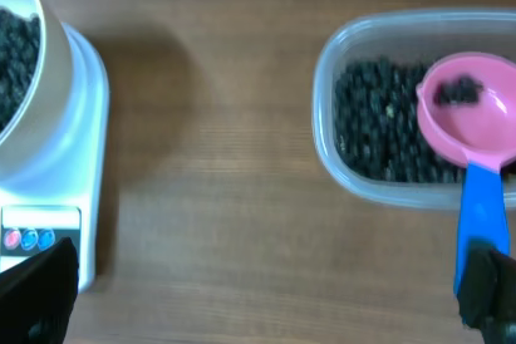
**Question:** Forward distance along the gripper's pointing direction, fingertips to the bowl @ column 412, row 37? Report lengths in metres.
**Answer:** 0.195 metres

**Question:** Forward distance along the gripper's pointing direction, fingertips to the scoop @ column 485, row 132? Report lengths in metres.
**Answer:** 0.176 metres

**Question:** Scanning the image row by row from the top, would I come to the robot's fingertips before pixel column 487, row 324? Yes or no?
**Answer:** yes

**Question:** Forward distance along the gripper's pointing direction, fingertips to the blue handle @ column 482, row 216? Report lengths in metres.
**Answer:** 0.100 metres

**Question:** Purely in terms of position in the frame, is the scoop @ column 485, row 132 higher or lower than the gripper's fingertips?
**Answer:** higher

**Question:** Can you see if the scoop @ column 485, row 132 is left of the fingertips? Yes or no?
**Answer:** no

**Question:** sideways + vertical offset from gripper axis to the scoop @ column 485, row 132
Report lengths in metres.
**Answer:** right: 0.141 metres / down: 0.053 metres

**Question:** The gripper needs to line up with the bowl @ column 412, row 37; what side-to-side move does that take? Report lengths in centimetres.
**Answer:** right: 8.9 centimetres

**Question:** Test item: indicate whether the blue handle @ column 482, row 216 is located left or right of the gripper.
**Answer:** right

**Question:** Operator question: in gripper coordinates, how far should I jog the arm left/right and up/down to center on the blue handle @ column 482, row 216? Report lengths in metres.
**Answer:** right: 0.108 metres / down: 0.064 metres

